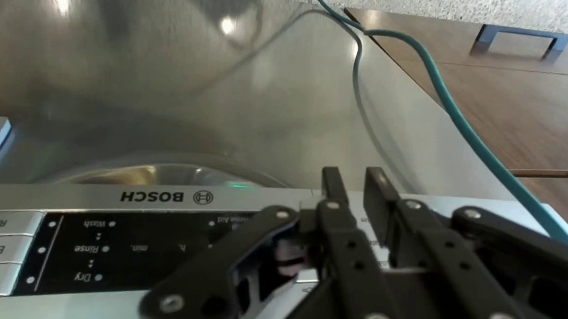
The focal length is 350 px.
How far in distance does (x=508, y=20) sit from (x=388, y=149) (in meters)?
0.89

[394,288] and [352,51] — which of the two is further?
[352,51]

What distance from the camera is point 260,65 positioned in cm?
44.5

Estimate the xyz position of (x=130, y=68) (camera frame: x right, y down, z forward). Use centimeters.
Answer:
(-16.4, -9.7, 37.8)

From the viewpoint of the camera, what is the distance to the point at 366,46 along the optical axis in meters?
0.58

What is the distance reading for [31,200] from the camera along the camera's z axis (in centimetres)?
19.1

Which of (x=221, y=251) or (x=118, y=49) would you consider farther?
(x=118, y=49)

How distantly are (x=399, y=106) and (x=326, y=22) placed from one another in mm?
332

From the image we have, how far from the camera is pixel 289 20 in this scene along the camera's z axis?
64.3cm

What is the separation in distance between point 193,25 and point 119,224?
417 mm

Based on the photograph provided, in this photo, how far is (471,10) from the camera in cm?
91.6

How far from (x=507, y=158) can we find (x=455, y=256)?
32.9 centimetres

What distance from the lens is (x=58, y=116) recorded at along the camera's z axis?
0.28 m

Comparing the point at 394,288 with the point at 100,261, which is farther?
the point at 100,261

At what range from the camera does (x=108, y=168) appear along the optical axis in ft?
0.79

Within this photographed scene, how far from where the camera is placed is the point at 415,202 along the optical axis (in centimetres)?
13.1

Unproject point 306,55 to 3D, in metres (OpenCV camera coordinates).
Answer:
(0.032, -0.149, 0.503)

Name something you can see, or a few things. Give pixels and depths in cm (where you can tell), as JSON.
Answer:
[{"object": "teal cable", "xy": [490, 161]}, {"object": "dark display", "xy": [141, 266], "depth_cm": 17.7}]
